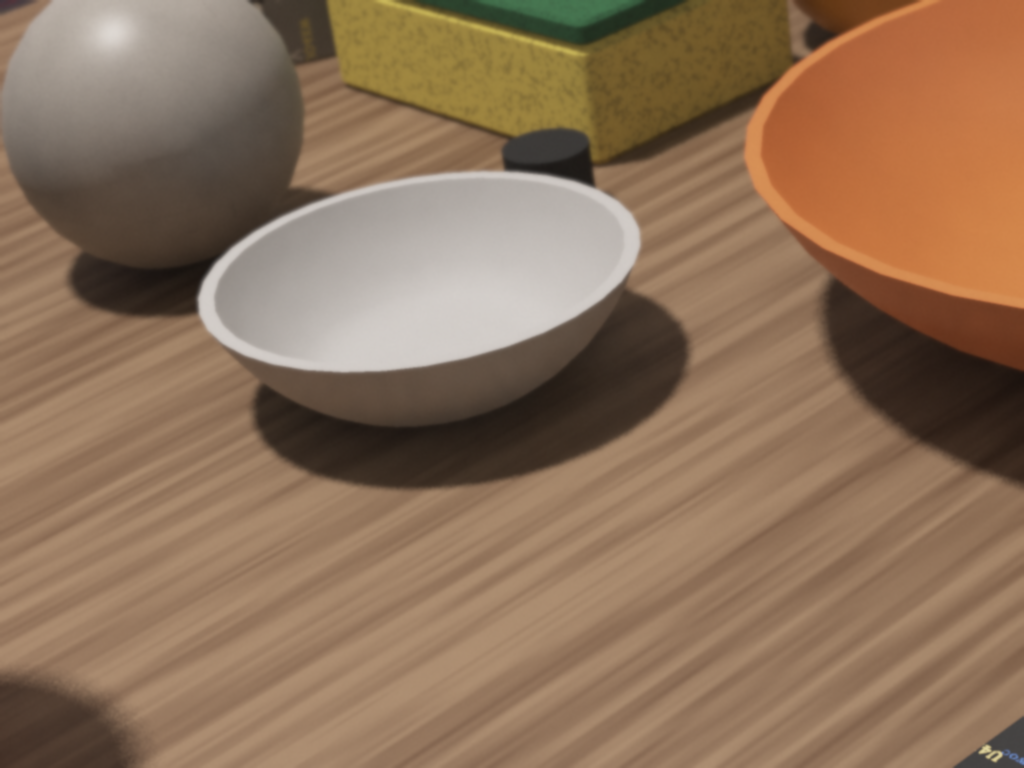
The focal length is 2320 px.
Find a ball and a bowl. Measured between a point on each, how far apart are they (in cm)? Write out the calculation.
Ball: pixel (152, 125), depth ≈ 48.3 cm
Bowl: pixel (423, 294), depth ≈ 48.1 cm
Difference in the image plane ≈ 6.7 cm
Depth difference = 48.3 − 48.1 = 0.2 cm
Total distance = √(difference in the image plane² + depth difference²) = √(6.7² + 0.2²) = 6.7 cm
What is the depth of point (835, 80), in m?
0.479
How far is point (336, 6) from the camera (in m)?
0.598
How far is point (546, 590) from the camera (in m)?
0.387
